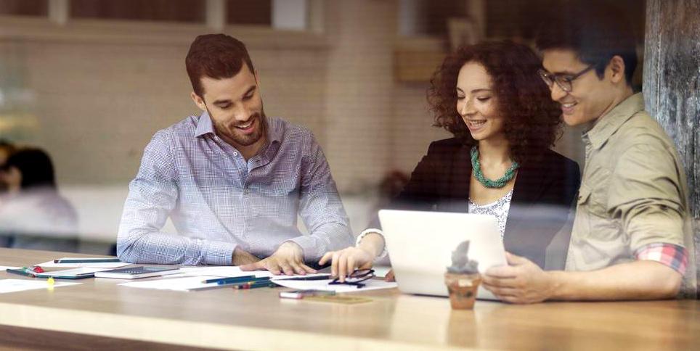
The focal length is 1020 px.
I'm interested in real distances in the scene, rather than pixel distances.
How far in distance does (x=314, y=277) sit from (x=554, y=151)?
83 centimetres

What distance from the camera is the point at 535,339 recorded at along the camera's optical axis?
5.70 ft

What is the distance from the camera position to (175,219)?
143 inches

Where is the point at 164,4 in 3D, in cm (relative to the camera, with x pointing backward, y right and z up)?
(-390, -71, 65)

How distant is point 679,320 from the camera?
196 centimetres

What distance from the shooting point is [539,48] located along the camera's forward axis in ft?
9.57

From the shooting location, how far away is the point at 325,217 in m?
3.52

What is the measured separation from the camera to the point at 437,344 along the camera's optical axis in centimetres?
166

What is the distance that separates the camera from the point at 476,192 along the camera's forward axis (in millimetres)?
3008

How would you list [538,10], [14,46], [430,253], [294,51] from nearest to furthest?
[430,253], [538,10], [294,51], [14,46]

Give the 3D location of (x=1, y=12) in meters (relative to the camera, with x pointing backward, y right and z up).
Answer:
(-4.23, -1.44, 0.67)

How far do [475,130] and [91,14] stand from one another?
5.70 feet

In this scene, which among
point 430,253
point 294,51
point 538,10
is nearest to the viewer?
point 430,253

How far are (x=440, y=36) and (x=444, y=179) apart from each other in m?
0.45

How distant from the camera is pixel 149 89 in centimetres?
384

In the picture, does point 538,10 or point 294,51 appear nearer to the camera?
point 538,10

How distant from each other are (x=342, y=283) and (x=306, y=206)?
1.11 m

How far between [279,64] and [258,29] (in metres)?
0.18

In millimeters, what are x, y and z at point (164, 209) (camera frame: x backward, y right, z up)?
(-3590, -650, -118)

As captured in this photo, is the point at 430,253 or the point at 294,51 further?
the point at 294,51

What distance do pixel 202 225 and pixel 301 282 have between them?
3.92ft

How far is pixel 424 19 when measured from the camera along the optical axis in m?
3.23

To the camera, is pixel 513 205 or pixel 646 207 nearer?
pixel 646 207
